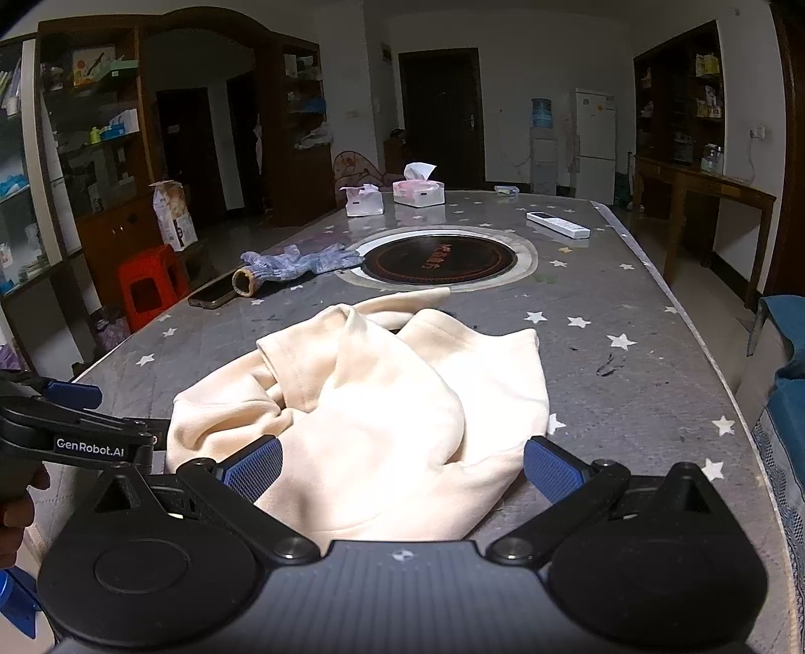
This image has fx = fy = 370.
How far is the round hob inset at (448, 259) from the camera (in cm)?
57.3
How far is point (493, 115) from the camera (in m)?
4.03
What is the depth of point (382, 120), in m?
3.93
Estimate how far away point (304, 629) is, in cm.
3.8
